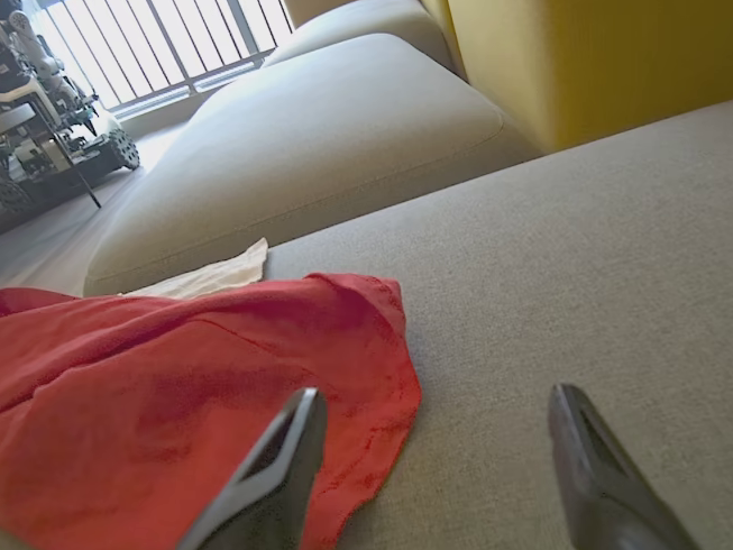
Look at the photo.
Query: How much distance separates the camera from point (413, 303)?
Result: 0.28 metres
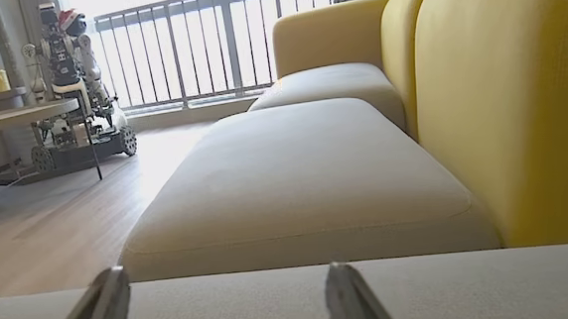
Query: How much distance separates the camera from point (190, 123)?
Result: 3.33 metres
